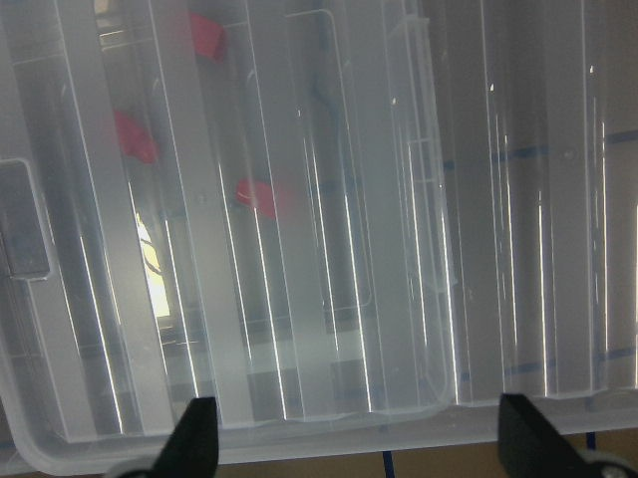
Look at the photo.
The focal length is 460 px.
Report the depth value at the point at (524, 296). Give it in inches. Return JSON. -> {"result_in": 19.8}
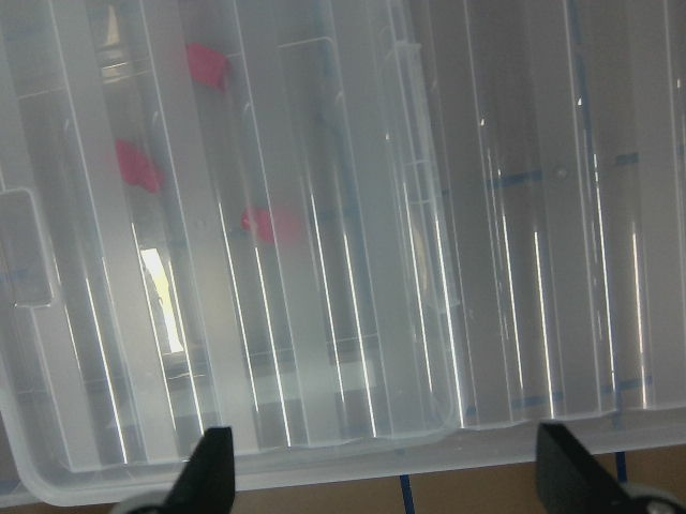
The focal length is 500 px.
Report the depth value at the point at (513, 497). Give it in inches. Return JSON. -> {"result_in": 21.6}
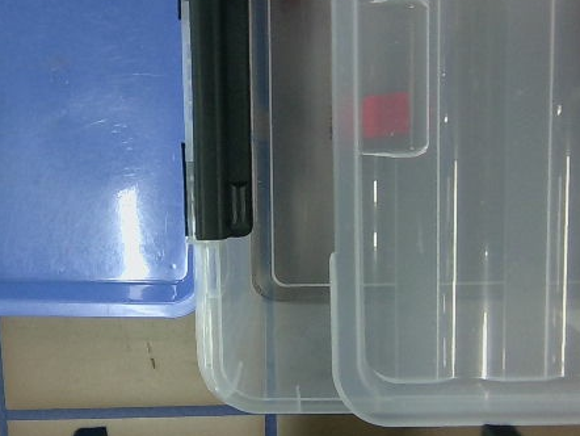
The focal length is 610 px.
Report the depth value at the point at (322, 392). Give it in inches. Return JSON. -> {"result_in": 14.1}
